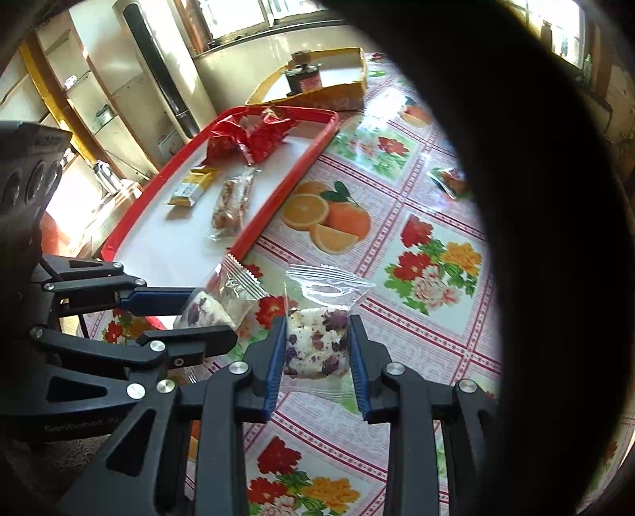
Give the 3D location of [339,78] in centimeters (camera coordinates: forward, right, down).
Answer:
(37.8, 4.7, -35.4)

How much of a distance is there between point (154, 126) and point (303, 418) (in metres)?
2.274

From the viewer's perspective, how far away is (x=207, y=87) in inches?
59.86

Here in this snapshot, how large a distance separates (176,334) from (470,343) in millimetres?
216

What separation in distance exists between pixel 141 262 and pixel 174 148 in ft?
6.941

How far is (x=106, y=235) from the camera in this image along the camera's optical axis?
0.884 meters

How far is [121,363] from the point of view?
0.221 ft

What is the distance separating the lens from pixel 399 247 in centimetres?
22.4

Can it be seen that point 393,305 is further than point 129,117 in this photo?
No

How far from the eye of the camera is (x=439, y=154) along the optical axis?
0.909 ft

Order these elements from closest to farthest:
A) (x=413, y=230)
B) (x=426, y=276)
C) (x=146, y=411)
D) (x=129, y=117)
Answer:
(x=146, y=411) < (x=426, y=276) < (x=413, y=230) < (x=129, y=117)

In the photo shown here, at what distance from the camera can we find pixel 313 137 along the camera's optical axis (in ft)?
0.898

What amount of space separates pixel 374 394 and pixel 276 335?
4.9cm

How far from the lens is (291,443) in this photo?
154mm

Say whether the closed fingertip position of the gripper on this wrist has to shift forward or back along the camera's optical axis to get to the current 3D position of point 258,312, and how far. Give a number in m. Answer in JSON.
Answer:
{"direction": "forward", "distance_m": 0.076}

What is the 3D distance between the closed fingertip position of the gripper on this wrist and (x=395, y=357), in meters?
0.091

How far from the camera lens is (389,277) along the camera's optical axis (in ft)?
0.692

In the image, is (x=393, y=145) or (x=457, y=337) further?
(x=393, y=145)

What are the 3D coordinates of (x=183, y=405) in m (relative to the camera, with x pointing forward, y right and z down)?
(0.061, -0.043, 0.048)

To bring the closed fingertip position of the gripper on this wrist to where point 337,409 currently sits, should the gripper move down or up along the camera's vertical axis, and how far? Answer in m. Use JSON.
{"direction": "down", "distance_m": 0.081}

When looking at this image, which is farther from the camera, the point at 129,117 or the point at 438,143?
the point at 129,117

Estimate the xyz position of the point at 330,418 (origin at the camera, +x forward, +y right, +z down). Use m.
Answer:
(0.163, 0.012, 0.125)

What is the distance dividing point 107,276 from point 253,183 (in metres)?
0.180

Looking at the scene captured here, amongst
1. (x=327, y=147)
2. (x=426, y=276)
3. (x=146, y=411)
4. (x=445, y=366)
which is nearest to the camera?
(x=146, y=411)

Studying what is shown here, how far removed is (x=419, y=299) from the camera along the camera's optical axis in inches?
7.81

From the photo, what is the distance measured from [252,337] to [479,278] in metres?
0.216

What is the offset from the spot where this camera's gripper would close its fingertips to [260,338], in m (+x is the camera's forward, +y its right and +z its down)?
(0.067, -0.048, 0.030)
